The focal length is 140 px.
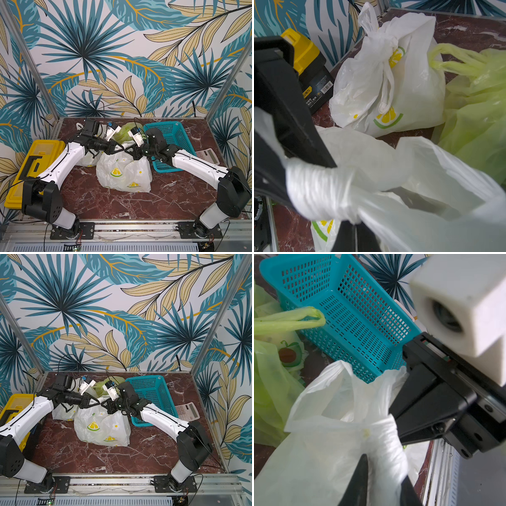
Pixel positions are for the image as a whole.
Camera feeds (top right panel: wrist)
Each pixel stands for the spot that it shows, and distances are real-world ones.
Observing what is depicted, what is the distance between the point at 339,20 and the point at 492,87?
0.56 metres

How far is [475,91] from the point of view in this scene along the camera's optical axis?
203mm

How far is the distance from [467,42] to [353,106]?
30.6 cm

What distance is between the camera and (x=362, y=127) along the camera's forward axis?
330mm

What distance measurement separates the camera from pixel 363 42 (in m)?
0.29

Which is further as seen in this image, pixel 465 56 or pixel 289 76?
pixel 465 56

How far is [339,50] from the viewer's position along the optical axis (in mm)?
587

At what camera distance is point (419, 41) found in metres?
0.24

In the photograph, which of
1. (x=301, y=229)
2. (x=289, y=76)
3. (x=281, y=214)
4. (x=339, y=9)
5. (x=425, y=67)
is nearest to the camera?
(x=289, y=76)

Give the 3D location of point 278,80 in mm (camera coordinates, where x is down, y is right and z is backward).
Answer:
(-26, -62, -76)

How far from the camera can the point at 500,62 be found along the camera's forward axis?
0.600 feet

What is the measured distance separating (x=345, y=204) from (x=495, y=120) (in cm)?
16.4

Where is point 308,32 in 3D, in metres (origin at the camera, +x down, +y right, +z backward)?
(-0.316, -0.261, -0.472)

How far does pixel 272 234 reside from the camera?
1.017ft

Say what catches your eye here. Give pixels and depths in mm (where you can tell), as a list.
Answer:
- knot [385, 56]: 281 mm
- thick white rope [318, 192]

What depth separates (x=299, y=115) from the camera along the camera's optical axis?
7.7 cm

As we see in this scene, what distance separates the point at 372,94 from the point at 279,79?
0.752 ft

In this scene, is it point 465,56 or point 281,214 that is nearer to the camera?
point 465,56
